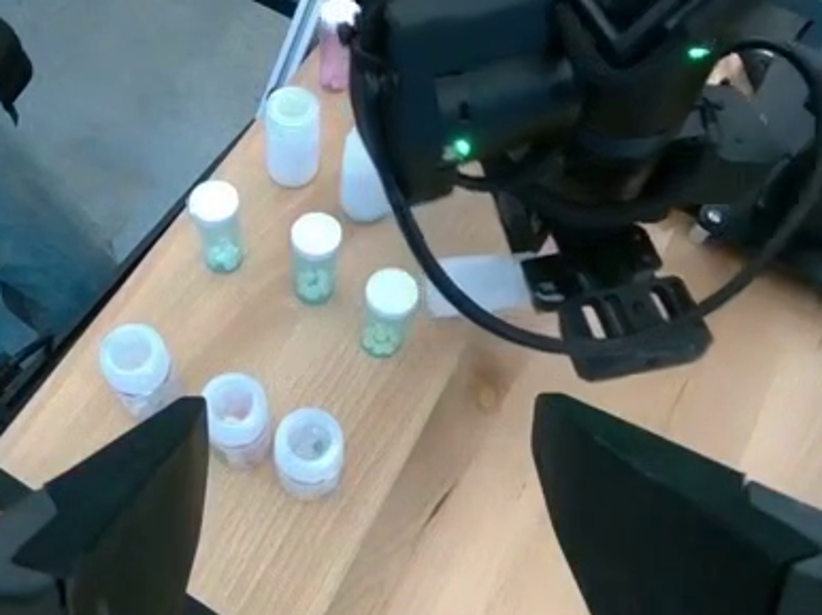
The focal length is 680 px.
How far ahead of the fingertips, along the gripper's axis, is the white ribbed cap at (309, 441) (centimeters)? 18.4 centimeters
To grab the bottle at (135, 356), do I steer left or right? left
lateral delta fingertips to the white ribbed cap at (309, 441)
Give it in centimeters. 2.0 centimeters left
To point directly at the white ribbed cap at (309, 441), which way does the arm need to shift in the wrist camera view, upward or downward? down
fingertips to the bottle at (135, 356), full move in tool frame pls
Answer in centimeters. 11.0 centimeters left, 8.7 centimeters down and 22.1 centimeters forward
